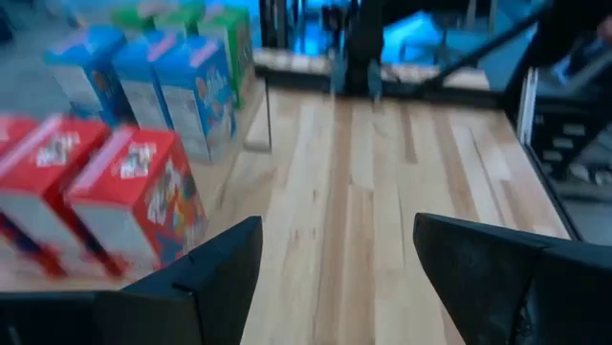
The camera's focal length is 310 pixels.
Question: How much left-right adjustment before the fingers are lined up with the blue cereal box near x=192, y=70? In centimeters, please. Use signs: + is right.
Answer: -12.1

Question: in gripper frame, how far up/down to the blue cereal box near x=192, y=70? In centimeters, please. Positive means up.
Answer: 4.9

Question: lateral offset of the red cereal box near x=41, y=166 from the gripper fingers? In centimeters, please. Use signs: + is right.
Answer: -17.9

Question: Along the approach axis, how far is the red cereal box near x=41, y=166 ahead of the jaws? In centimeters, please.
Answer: 8.7

